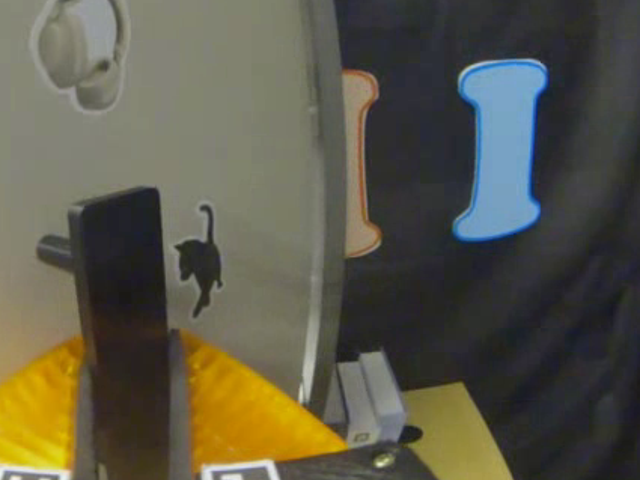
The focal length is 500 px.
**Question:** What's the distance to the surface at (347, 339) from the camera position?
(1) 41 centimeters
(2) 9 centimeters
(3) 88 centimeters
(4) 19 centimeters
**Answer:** 3

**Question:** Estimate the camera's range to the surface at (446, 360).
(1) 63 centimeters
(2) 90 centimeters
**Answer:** 2

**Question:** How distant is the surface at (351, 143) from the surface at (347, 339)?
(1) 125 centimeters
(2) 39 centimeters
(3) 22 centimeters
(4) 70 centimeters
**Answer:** 2

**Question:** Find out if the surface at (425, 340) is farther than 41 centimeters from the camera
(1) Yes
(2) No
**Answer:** 1

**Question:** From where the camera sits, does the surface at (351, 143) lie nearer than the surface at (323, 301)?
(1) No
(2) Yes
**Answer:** 1

